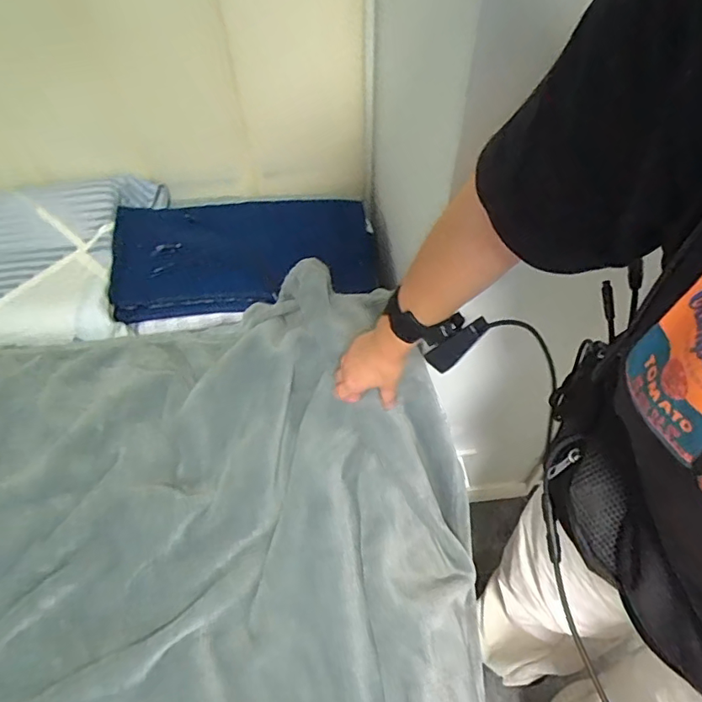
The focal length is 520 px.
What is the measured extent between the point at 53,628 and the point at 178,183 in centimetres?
85.0

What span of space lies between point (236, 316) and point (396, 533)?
1.587 ft

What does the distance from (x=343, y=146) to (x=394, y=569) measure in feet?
3.042

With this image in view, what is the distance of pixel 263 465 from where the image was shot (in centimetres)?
69.7

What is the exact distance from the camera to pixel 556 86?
11.14 inches

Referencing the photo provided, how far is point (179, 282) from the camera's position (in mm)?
960

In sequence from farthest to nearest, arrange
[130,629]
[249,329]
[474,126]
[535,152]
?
[249,329], [130,629], [474,126], [535,152]

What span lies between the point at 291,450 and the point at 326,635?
22.8 cm

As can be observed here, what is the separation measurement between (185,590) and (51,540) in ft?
0.627

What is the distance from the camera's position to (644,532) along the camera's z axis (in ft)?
1.101

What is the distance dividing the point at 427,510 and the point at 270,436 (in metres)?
0.231

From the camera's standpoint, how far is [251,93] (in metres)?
0.869

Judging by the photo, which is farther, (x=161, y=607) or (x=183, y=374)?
(x=183, y=374)

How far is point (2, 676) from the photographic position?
23.36 inches

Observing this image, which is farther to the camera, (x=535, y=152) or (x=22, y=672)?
(x=22, y=672)

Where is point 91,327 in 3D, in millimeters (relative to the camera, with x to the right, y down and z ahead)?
(-454, -41, 901)

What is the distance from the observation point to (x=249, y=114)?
932 mm

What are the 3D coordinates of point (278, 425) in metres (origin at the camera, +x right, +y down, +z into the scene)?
(-0.101, 0.104, 0.717)

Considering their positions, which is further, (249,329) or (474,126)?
(249,329)

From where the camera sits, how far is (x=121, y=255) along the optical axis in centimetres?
96.7

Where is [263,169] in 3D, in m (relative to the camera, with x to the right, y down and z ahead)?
(-0.194, -0.400, 1.137)

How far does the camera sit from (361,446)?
2.257 feet

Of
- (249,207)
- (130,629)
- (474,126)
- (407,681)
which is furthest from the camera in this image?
(249,207)
